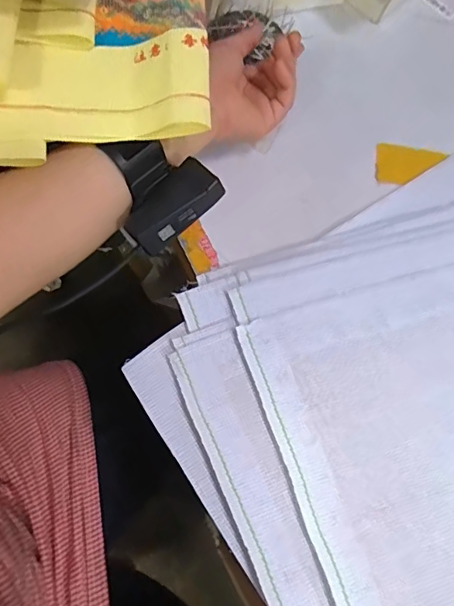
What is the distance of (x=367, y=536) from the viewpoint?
0.355 meters

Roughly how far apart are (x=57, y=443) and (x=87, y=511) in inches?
2.74

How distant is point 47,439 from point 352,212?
0.352 m

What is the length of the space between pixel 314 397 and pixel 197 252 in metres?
0.141

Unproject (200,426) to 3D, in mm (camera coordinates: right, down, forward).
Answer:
(-25, 89, 357)

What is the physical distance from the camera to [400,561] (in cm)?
35.5

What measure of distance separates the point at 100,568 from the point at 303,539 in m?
0.208

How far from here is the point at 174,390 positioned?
36.4 cm

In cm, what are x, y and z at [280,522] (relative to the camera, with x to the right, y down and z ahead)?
(2.9, 14.7, 34.4)

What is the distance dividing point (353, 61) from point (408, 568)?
43.1cm

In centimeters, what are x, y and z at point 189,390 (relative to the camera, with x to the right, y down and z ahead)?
(-3.4, 6.5, 36.3)

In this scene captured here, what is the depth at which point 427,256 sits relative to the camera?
0.432 m

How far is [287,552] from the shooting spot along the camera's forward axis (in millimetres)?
340

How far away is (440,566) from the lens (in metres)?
0.362

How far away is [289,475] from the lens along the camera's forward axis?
0.351 m

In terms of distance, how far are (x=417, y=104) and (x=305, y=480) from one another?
1.197 feet

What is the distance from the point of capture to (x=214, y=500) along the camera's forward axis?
0.350m

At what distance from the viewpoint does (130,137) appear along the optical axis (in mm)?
326
